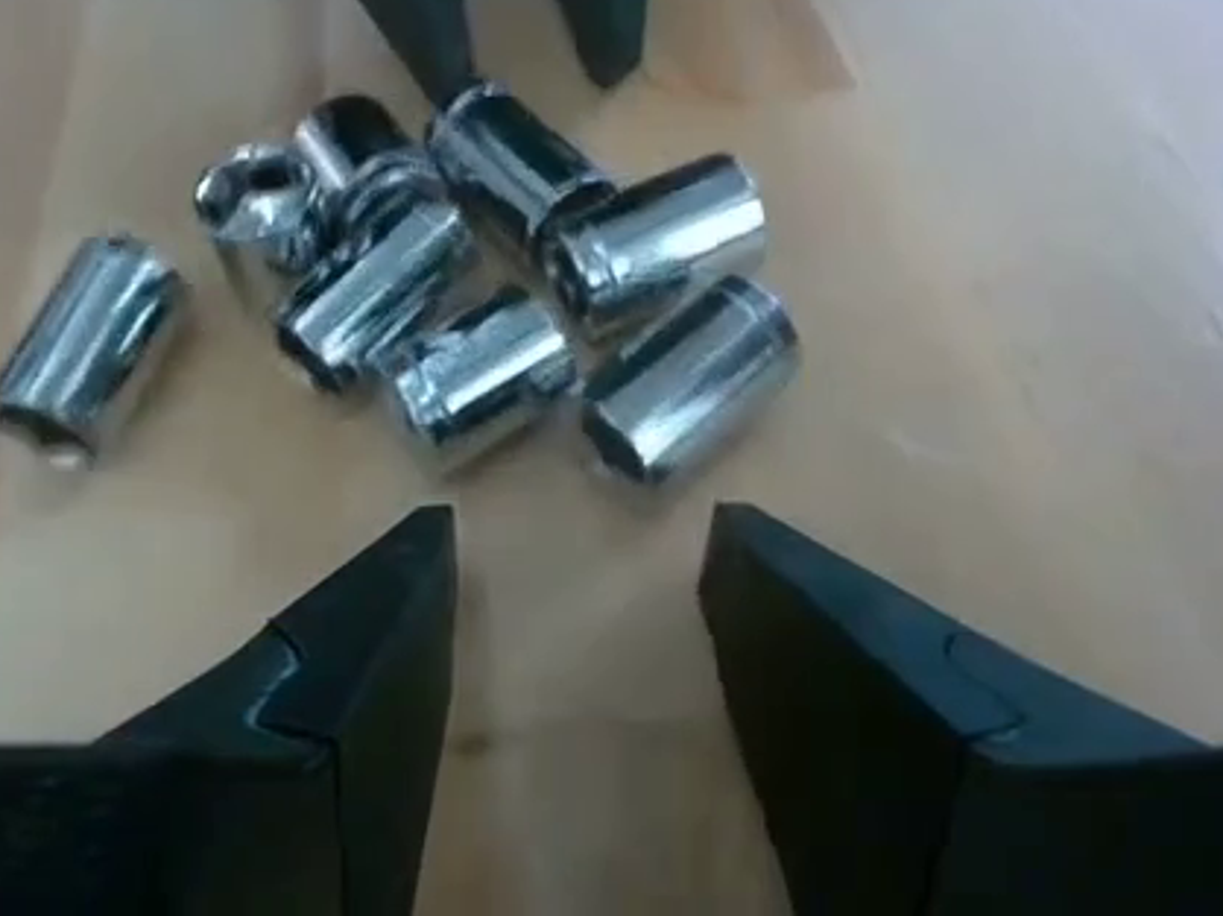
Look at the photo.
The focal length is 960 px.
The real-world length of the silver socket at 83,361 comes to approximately 2.8cm.
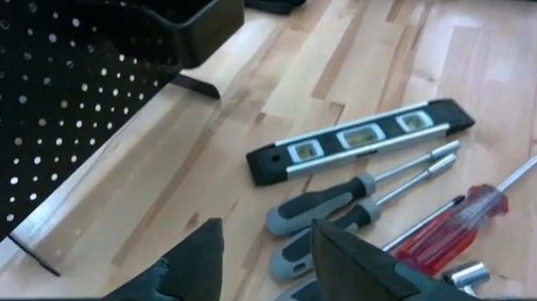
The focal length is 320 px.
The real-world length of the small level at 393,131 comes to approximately 22.8cm.
